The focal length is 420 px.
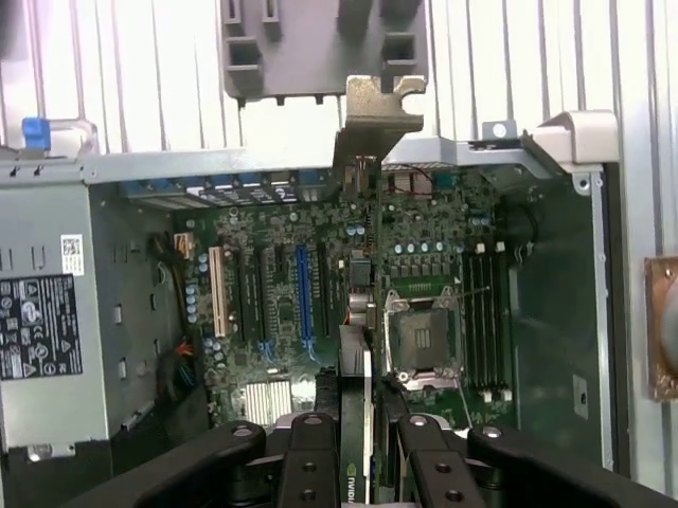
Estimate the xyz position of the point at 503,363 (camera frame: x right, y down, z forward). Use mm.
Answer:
(167, 106, 420)

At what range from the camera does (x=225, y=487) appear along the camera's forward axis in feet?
0.31

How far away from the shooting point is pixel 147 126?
42.1cm

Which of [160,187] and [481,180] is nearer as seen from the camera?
[160,187]

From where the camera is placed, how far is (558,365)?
33.2 cm

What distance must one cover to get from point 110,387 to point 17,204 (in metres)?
0.13

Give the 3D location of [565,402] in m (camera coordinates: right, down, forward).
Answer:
(0.180, 0.114, 0.327)

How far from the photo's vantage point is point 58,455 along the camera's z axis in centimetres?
26.0

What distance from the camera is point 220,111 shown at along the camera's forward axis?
424 millimetres

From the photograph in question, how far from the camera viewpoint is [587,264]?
0.28 meters

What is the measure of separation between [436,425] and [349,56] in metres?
0.40

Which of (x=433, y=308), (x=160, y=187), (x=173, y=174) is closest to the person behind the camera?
(x=173, y=174)

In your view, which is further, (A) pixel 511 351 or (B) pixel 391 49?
(A) pixel 511 351

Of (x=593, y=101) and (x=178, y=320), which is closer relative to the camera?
(x=178, y=320)

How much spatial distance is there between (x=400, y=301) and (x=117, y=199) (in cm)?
26.4

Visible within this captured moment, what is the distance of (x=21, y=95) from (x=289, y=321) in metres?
0.35

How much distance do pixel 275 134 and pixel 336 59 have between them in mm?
98

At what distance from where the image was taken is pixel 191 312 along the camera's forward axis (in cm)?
40.1

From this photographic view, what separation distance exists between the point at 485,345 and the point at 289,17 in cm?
38.6

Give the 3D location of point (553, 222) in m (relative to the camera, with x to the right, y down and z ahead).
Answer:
(0.171, -0.029, 0.328)

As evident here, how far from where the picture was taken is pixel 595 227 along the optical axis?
27.2 centimetres

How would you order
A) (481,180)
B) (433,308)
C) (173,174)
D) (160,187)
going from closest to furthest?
1. (173,174)
2. (160,187)
3. (481,180)
4. (433,308)

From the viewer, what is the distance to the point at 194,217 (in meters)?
0.40
